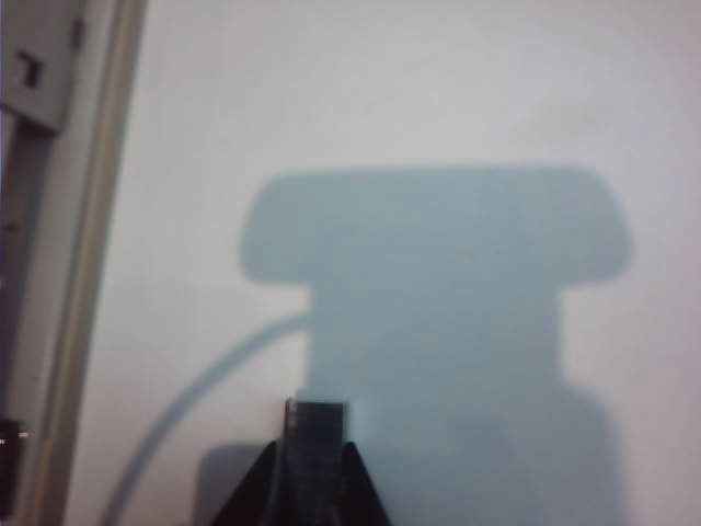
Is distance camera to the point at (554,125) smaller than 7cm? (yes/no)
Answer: No
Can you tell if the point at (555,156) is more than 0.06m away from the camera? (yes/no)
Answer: Yes
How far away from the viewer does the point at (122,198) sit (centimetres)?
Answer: 12
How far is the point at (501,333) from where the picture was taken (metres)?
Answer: 0.10
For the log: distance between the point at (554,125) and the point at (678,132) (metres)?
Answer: 0.02
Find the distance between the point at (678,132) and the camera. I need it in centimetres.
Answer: 10
